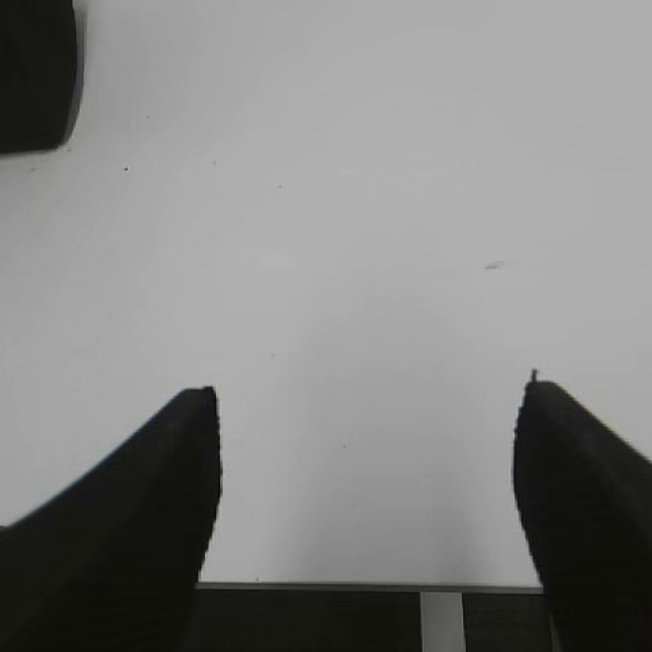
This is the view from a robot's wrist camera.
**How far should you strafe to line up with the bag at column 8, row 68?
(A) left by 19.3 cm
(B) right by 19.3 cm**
(A) left by 19.3 cm

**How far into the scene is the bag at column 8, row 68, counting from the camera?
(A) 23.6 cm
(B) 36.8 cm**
(B) 36.8 cm

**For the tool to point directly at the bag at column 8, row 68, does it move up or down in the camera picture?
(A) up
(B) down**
(A) up

